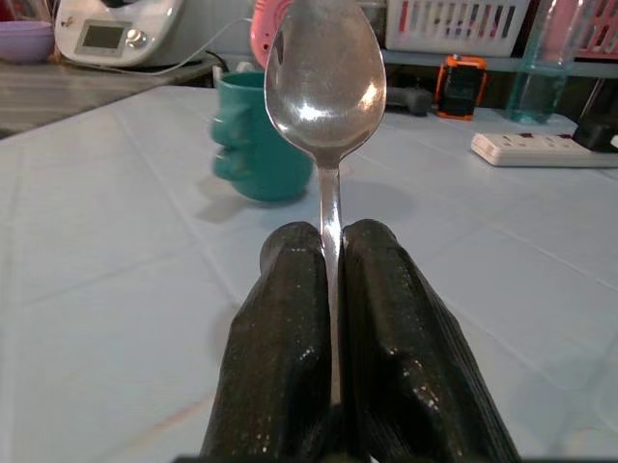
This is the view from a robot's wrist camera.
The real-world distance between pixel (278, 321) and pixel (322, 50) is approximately 0.097 m.
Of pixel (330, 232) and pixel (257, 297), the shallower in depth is pixel (257, 297).
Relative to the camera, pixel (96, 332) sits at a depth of 0.184 m.
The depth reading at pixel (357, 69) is 0.125 m.
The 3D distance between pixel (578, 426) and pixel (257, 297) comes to 0.157 m.
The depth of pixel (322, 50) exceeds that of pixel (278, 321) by 0.065 m.
